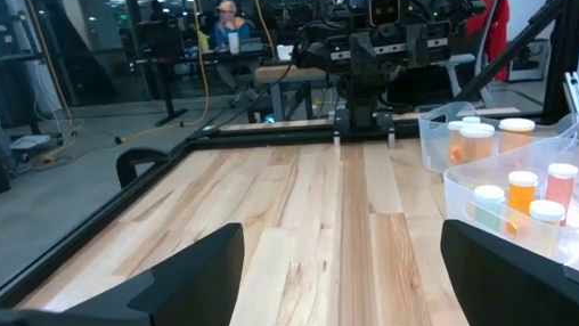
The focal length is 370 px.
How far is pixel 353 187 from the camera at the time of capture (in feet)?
1.766

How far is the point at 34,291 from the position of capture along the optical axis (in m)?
0.394

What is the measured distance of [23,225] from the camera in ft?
7.071

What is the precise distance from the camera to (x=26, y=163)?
3083mm

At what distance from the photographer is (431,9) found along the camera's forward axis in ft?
1.755

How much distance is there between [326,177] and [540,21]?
452mm

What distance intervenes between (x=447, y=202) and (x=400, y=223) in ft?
0.205

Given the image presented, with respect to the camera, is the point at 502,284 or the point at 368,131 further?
the point at 368,131

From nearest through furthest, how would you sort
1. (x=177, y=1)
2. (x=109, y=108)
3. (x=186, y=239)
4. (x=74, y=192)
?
(x=186, y=239) → (x=74, y=192) → (x=177, y=1) → (x=109, y=108)

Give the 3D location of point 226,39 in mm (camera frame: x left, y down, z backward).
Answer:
(571, -1123, -3418)

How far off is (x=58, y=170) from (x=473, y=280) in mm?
3450

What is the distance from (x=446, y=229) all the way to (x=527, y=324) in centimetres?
3.6

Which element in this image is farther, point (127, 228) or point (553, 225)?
point (127, 228)

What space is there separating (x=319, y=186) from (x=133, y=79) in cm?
410.3

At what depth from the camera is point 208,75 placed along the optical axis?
11.940 ft

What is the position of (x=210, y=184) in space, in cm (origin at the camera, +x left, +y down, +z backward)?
(12.9, 3.5, -61.1)

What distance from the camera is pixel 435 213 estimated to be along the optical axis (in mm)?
445

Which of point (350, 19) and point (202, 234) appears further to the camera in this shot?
point (350, 19)

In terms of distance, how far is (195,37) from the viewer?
3550 millimetres

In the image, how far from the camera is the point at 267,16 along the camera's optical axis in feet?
11.662

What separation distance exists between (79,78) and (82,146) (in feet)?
3.759

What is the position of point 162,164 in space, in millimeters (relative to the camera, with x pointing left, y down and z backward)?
(230, 4, -681)

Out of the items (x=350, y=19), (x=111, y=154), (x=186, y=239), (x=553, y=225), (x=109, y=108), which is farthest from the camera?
(x=109, y=108)
